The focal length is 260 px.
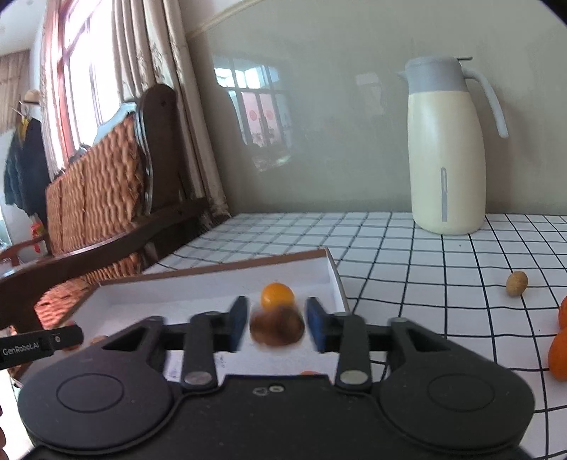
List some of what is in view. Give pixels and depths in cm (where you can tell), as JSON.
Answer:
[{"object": "table", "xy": [406, 254], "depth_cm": 32.3}, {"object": "jug", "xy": [446, 149], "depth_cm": 29.5}, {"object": "blurred fruit", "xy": [277, 327], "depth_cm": 12.3}, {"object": "nut", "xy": [516, 282]}]

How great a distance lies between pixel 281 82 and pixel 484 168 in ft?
1.44

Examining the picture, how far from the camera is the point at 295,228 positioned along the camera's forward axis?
0.49 meters

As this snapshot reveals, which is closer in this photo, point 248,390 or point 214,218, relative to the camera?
point 248,390

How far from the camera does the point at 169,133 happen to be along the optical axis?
0.60 metres

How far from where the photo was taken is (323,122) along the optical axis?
50.4cm

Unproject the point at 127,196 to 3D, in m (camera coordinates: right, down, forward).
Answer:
(-0.385, -0.114, 0.591)

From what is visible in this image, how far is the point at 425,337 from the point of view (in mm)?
73

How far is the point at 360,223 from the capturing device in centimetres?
45.7

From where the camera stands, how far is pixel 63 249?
1091 millimetres

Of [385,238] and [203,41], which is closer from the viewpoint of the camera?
[385,238]

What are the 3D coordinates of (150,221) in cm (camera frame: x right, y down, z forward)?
(-27.0, -4.1, 51.5)

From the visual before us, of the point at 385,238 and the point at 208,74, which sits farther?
the point at 208,74

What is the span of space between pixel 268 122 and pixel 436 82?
38.8 centimetres

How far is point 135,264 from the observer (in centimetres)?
59.8

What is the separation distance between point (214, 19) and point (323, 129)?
17.47 inches

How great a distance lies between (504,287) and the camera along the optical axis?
0.671 ft

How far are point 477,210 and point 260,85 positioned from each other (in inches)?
20.23
